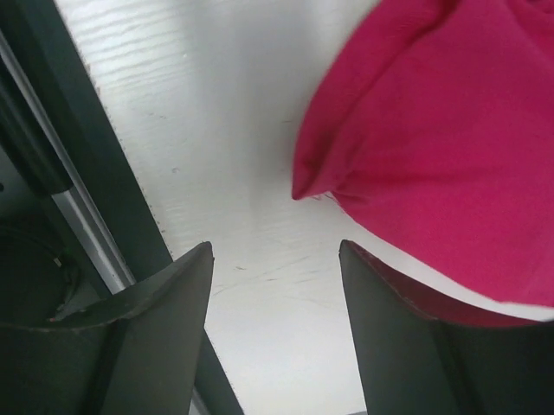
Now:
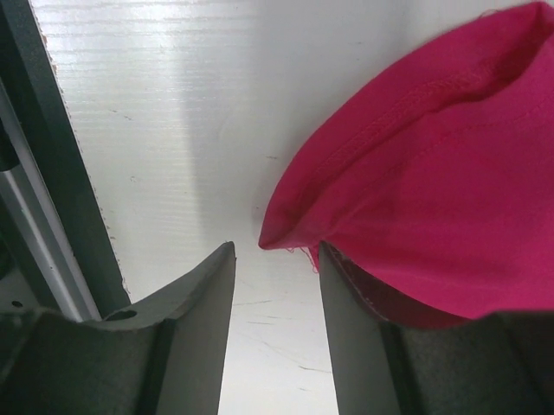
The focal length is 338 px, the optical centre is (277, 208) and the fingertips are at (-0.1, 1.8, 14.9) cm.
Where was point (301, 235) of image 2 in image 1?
[323, 179]
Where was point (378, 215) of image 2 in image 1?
[382, 145]
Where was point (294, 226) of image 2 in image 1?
[317, 174]
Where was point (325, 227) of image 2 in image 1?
[342, 168]
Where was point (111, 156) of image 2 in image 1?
[153, 155]
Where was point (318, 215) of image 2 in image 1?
[334, 157]
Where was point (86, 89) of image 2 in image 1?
[126, 101]
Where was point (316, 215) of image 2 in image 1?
[332, 158]
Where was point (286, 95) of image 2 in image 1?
[288, 65]
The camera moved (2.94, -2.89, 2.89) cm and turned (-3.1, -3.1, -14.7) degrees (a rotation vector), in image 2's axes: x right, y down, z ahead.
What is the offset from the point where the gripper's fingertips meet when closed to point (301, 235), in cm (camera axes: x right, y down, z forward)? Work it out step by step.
In image 1: (323, 179)
Lens distortion: small
With the camera's turn undone = (323, 179) rotated by (3.1, 3.1, 14.7) degrees = (350, 176)
Parallax in y = 176 - 235 = -59 px
Pixels from centre = 176 - 208 = -32 px
Depth = (focal length × move down - pixels from centre × move ahead) / parallax = (338 × (-2.89) - (-32) × 2.89) / (-59) = (-976.82 - (-92.48)) / (-59) = -884.34 / (-59) = 15.0 cm
Right of the camera = (x - centre x) × depth / focal length = (301 - 277) × 15.0 / 338 = 1.1 cm
Down from the camera = (y - centre y) × depth / focal length = (235 - 208) × 15.0 / 338 = 1.2 cm
From the fingertips = (right, down, depth) - fingertips = (1.1, 1.2, 15.0) - (-0.1, 1.8, 14.9) = (1.2, -0.6, 0.1) cm
If I closed now, would that point be between the fingertips? yes
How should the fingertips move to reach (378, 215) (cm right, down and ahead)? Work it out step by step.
In image 1: (382, 145)
Lens distortion: small
With the camera's turn undone = (382, 145) rotated by (3.1, 3.1, 14.7) degrees = (419, 157)
Parallax in y = 157 - 215 = -58 px
Pixels from centre = 157 - 208 = -51 px
Depth = (focal length × move down - pixels from centre × move ahead) / parallax = (338 × (-2.89) - (-51) × 2.89) / (-58) = (-976.82 - (-147.39)) / (-58) = -829.43 / (-58) = 14.3 cm
Right of the camera = (x - centre x) × depth / focal length = (378 - 277) × 14.3 / 338 = 4.3 cm
Down from the camera = (y - centre y) × depth / focal length = (215 - 208) × 14.3 / 338 = 0.3 cm
From the fingertips = (right, down, depth) - fingertips = (4.3, 0.3, 14.3) - (-0.1, 1.8, 14.9) = (4.4, -1.5, -0.6) cm
If I closed now, would that point be between the fingertips? maybe
